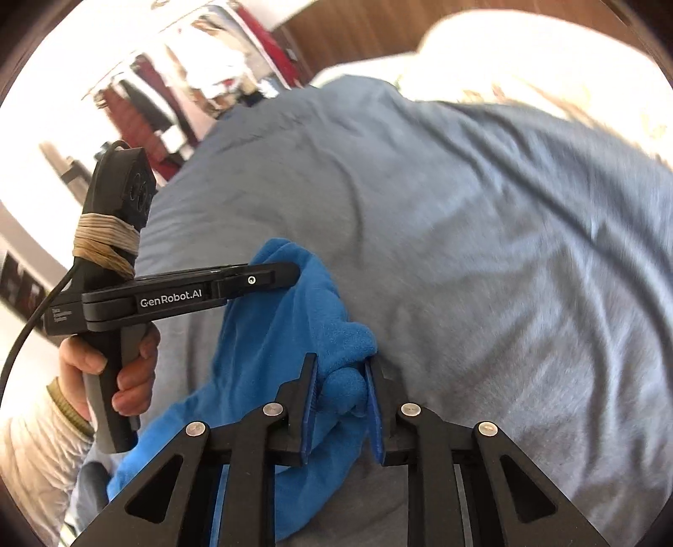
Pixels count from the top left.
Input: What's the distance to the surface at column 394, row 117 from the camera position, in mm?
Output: 337 mm.
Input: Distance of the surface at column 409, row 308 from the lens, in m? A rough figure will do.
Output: 0.20 m.
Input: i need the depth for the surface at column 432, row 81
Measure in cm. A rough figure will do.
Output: 31 cm.
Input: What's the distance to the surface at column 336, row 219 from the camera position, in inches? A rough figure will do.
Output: 11 in.
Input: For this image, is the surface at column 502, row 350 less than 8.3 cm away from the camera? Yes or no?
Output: No.
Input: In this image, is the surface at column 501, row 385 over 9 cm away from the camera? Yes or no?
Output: Yes.
